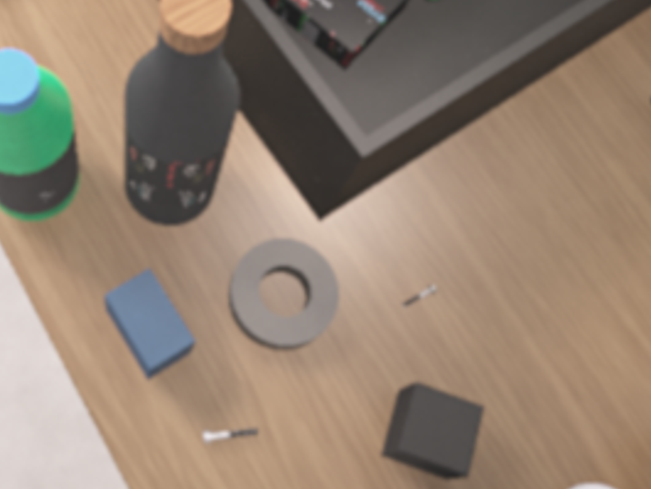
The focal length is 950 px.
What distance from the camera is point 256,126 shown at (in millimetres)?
623

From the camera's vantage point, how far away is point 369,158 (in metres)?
0.531

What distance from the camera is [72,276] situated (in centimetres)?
58.3

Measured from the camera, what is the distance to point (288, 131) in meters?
0.581

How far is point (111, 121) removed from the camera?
0.616 metres

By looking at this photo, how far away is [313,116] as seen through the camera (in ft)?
1.764

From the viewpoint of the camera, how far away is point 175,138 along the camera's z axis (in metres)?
0.468

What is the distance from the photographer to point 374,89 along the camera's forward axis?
0.657 metres
